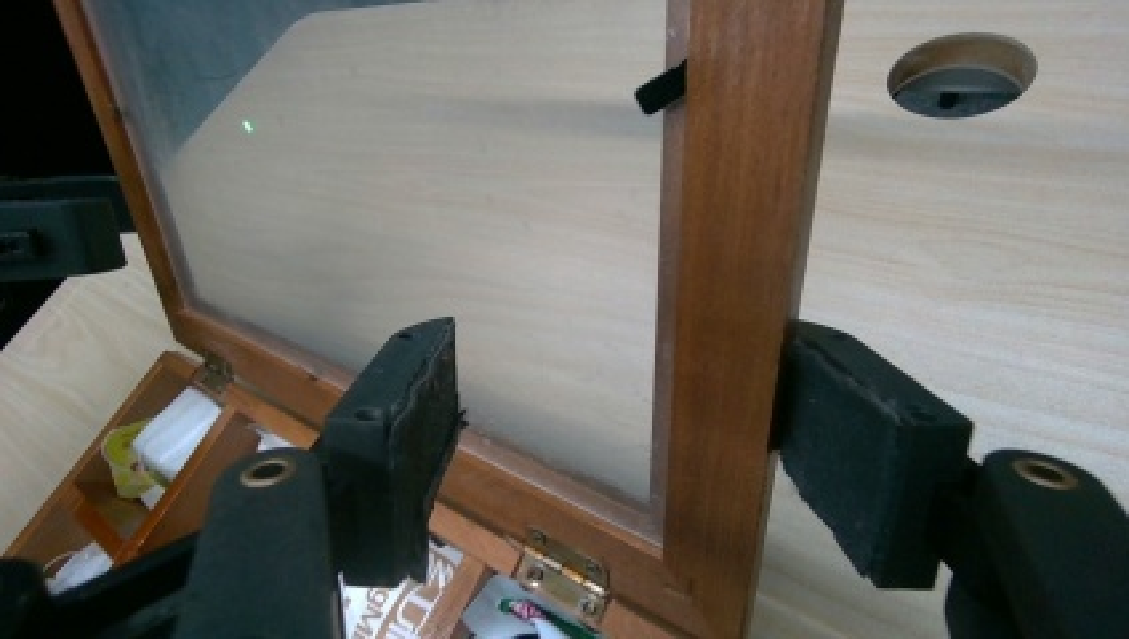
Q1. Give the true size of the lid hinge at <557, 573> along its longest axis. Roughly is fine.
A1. 2 cm

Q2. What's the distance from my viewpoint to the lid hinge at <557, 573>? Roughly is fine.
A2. 14 cm

